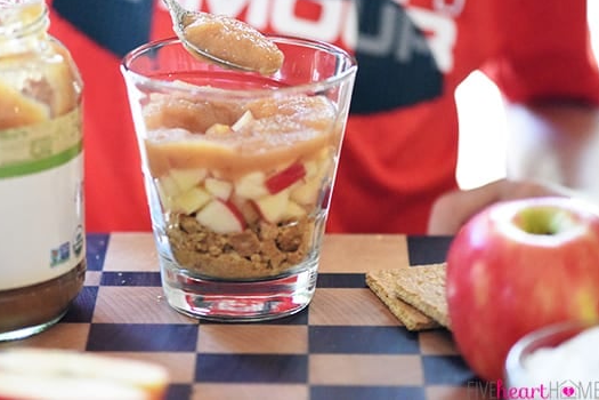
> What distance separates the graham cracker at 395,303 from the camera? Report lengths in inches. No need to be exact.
28 inches
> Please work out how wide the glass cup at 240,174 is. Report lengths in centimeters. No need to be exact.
7 centimeters
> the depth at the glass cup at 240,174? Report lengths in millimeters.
681 millimeters
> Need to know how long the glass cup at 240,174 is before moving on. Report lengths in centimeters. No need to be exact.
11 centimeters
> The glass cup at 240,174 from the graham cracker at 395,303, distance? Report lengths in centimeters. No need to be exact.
9 centimeters
